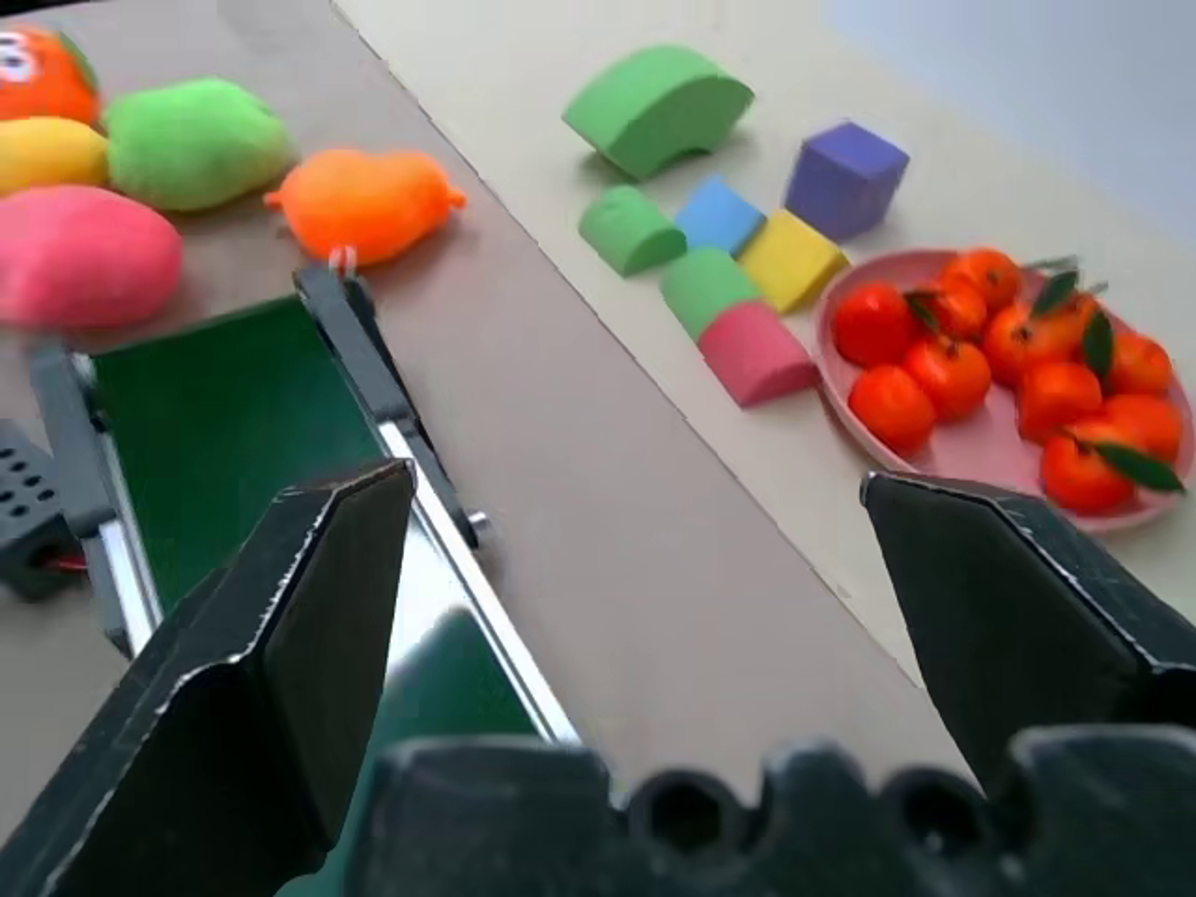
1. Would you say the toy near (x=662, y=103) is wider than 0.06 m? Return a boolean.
true
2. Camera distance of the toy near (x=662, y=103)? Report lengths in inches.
17.8 in
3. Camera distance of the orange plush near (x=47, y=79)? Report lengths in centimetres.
42.2 cm
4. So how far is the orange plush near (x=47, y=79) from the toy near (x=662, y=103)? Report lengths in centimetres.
35.7 cm
